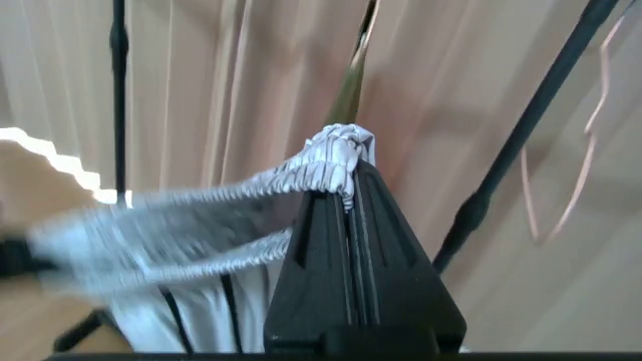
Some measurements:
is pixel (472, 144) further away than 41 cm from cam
yes

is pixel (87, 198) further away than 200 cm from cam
no

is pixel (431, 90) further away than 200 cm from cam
no

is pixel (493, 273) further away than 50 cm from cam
yes

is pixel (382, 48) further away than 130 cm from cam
no

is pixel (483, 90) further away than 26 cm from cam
yes

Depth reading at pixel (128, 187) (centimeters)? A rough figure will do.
115

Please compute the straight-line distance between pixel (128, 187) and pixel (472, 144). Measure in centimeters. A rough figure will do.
111

